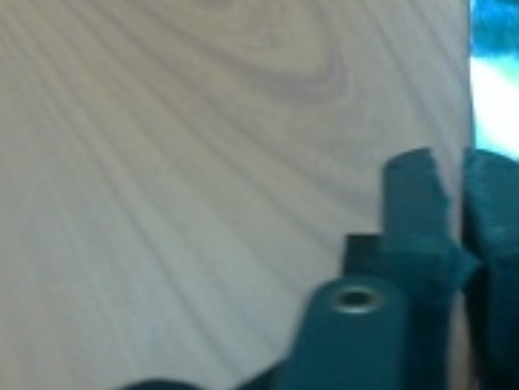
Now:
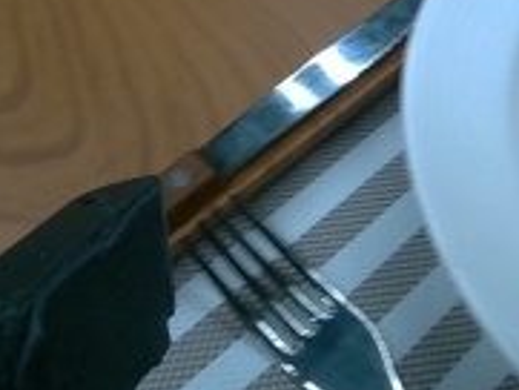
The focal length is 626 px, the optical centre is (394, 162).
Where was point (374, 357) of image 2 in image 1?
out of view
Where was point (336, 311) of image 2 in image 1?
out of view
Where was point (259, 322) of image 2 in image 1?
out of view
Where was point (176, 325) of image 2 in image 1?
out of view
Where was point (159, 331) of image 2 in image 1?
on the gripper
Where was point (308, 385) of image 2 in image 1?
out of view
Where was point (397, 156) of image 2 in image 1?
out of view
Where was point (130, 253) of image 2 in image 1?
on the gripper
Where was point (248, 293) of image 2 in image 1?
out of view
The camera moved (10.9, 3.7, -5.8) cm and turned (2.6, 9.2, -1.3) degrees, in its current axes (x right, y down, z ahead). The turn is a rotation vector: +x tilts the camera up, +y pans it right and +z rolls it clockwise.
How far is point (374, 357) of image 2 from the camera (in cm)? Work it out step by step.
Match in image 1: out of view, so can't triangulate
Depth by eye ≈ 16.2 cm
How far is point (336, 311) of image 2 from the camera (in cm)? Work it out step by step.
Match in image 1: out of view, so can't triangulate
Depth by eye ≈ 16.8 cm
